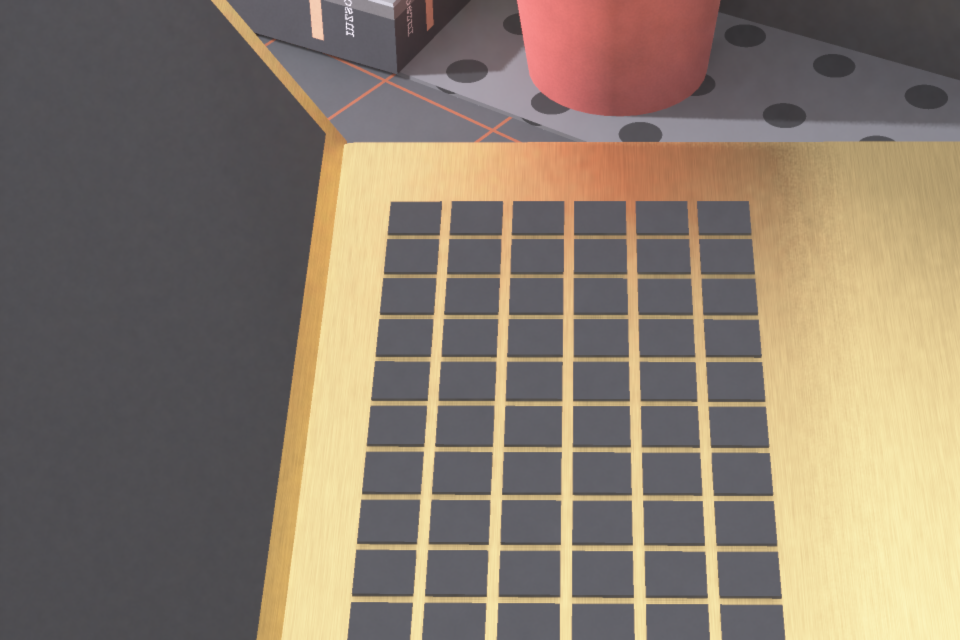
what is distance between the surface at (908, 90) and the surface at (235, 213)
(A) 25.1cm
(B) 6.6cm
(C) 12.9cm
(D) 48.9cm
(A)
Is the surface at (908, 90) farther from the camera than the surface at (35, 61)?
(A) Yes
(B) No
(A)
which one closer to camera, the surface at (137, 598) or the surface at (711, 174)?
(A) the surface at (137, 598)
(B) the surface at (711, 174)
(A)
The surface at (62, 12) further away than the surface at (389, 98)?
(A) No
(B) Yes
(A)
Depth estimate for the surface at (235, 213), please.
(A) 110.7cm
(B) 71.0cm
(B)
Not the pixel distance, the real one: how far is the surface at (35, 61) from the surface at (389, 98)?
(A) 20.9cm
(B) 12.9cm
(A)
